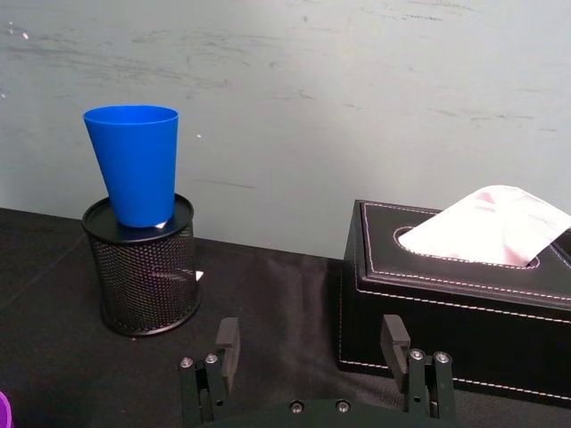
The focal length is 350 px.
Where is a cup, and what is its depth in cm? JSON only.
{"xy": [134, 137], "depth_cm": 22.8}
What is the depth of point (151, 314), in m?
0.288
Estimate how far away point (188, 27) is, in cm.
57.1
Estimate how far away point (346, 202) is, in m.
0.672
